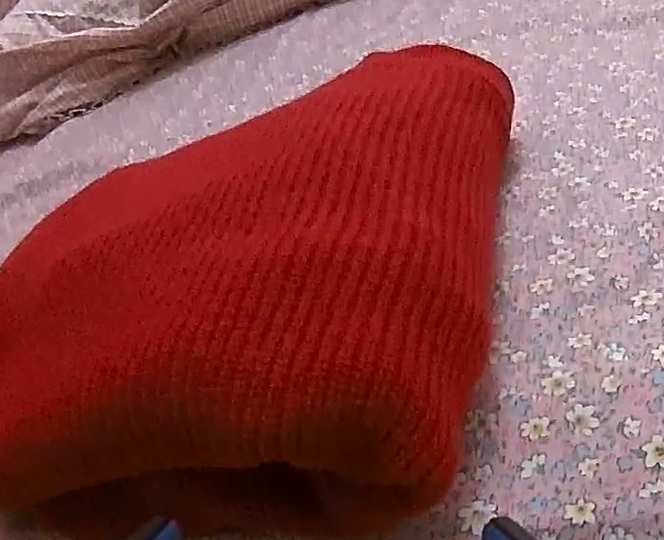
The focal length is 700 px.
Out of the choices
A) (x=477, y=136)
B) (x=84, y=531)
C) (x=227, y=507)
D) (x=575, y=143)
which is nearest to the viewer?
(x=227, y=507)

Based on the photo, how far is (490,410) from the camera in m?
0.24

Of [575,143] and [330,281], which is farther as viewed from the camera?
[575,143]

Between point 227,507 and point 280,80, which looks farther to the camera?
point 280,80

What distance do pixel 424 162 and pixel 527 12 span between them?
34.0 cm

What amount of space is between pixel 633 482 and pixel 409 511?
72mm

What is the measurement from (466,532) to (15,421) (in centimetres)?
15.2

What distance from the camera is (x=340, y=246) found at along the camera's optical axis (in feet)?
0.67

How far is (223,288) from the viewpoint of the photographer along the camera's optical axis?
0.651ft

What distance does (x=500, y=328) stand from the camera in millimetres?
262

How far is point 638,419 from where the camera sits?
20.8 centimetres

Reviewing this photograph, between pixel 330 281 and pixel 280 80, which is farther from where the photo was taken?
pixel 280 80

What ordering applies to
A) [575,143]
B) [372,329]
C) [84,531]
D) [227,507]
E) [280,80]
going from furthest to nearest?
[280,80]
[575,143]
[84,531]
[227,507]
[372,329]

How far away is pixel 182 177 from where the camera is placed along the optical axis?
27.4 centimetres

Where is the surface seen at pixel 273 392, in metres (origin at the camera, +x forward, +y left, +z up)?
(0.174, 0.015, -0.031)

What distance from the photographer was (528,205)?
31.5cm

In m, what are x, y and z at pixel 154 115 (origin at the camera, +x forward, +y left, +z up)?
(0.657, 0.171, 0.153)

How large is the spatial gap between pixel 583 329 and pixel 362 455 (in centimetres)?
11.5

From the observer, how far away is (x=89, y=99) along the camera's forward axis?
782 millimetres

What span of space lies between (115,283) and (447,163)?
128 millimetres

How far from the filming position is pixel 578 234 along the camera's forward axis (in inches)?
11.25

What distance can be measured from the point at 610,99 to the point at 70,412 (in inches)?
12.56

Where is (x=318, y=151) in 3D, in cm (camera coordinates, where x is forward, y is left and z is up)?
(24.7, 0.5, 4.2)
